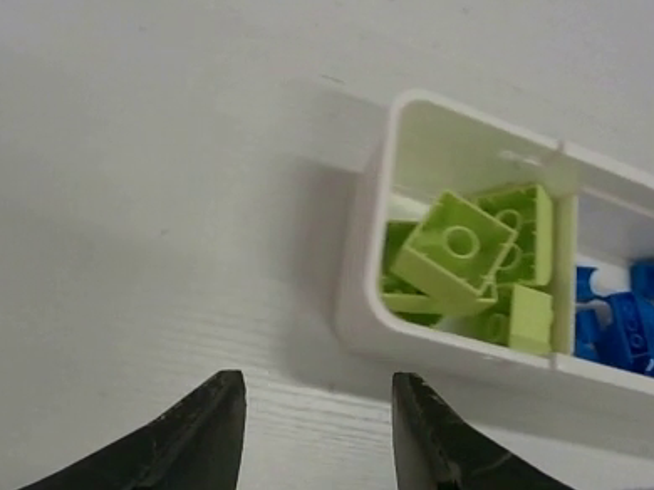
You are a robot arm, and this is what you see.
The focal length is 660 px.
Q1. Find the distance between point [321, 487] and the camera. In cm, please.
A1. That's 25.2 centimetres.

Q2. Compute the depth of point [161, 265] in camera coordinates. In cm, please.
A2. 26.4 centimetres, roughly.

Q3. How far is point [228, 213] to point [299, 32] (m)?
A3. 0.103 metres

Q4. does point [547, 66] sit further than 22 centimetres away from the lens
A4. Yep

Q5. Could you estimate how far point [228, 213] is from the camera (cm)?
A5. Its depth is about 28.1 centimetres.

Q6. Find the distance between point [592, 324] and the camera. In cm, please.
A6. Its depth is about 30.8 centimetres.

